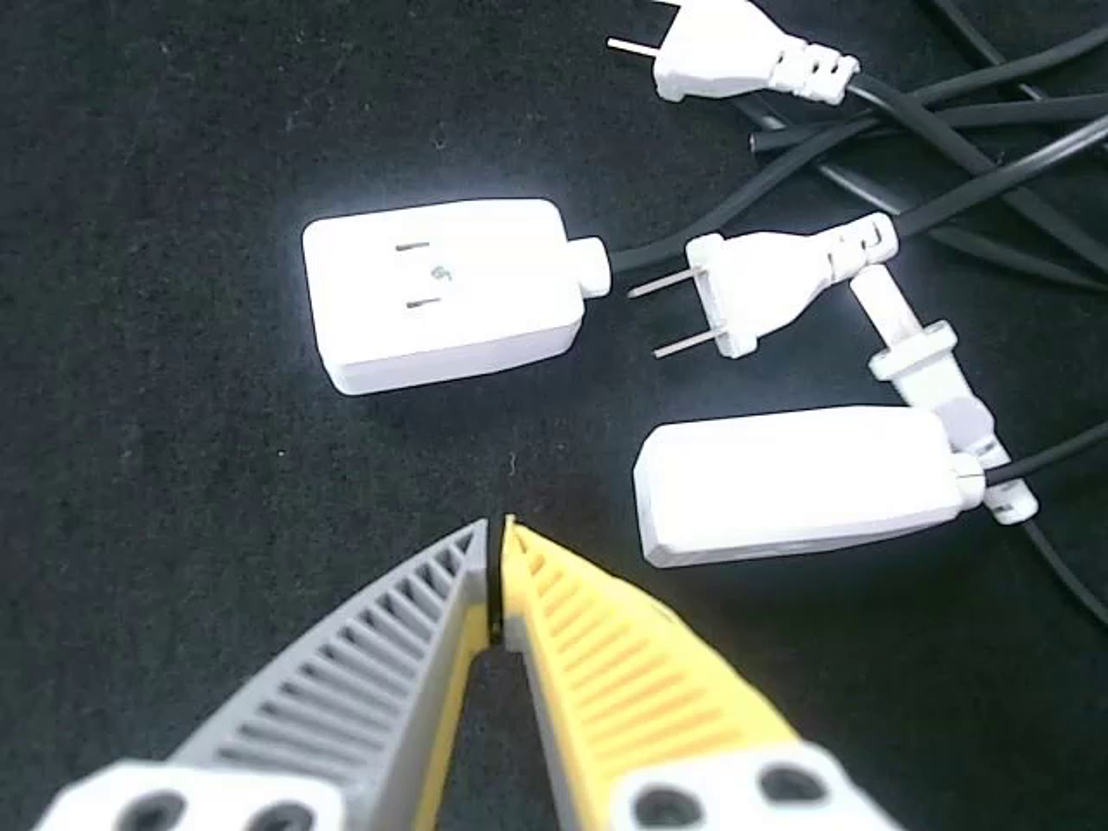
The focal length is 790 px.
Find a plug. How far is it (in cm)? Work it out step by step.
Pixel: (724, 51)
Edge pixels: (618, 49), (842, 53)
Apparent size = sqrt((842 - 618)^2 + (53 - 49)^2) = 224 px
Physical size: about 4.8 cm
Depth = focal length * physical size / apparent size = 790 * 4.8 / 224 = 16.9 cm
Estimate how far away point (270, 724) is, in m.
0.083
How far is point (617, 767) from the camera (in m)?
0.080
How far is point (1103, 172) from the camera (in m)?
0.167
